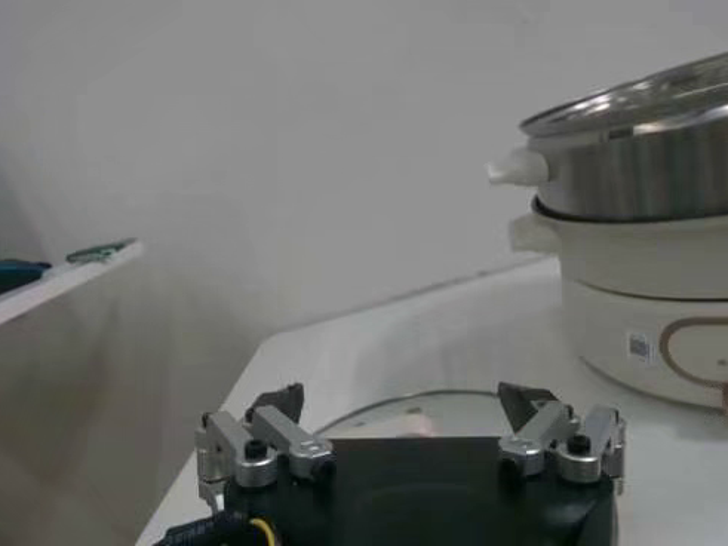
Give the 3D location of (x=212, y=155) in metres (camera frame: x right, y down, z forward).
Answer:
(-0.227, -0.177, 0.740)

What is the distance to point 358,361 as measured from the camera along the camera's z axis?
600 millimetres

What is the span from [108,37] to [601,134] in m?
0.70

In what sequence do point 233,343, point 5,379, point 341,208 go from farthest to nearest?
point 5,379, point 233,343, point 341,208

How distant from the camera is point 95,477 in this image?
94.1 centimetres

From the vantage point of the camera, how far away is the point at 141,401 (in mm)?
880

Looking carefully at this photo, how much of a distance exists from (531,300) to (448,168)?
227 millimetres

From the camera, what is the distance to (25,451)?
3.090 ft

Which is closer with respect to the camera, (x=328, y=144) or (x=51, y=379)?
(x=328, y=144)

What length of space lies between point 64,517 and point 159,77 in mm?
872

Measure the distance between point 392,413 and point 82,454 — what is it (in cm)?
76.6

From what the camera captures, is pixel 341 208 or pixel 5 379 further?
pixel 5 379

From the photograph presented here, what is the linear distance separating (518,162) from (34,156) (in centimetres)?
75.3

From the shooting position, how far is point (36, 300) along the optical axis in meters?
0.49

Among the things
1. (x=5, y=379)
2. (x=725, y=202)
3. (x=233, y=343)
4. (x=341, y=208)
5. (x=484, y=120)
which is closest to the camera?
(x=725, y=202)

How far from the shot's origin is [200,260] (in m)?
0.79

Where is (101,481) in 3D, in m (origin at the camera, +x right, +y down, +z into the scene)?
(-0.508, 0.403, 0.943)

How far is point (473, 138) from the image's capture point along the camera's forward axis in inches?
27.15

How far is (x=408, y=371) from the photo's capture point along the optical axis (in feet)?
1.75

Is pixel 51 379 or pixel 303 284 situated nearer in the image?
pixel 303 284

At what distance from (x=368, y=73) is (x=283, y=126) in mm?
143

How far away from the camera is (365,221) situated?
2.436 feet

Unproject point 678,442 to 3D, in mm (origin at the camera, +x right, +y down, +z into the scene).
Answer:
(209, 112, 316)
